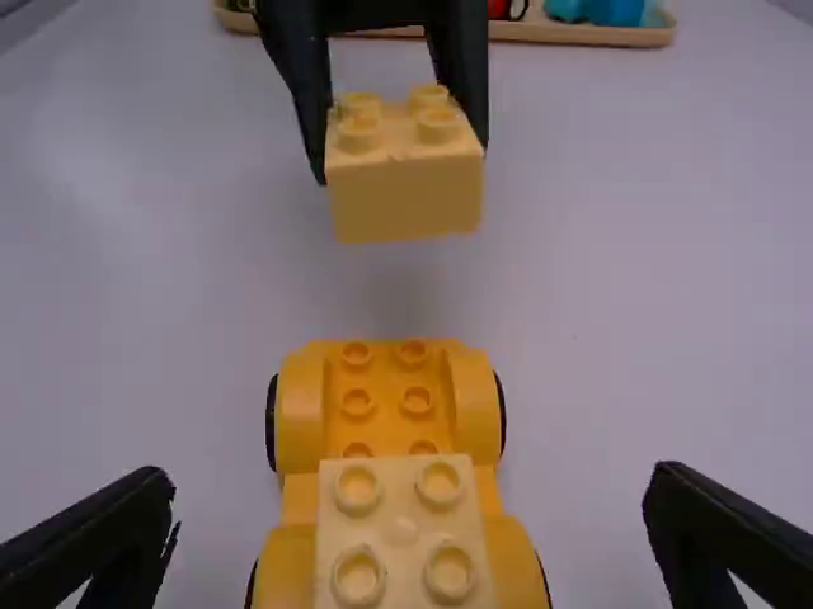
Am I to the right of the wooden tray @ x=535, y=31, meaning I should slide left? (yes/no) No.
how much further does the gripper need to advance to be level with the yellow block @ x=402, y=164 About 2.9 cm.
What's the lateral misalignment of the yellow block @ x=402, y=164 relative to the jaws? Left 0.2 cm.
how about the yellow block @ x=402, y=164, up or down from the gripper axis in the gripper cam? Up.
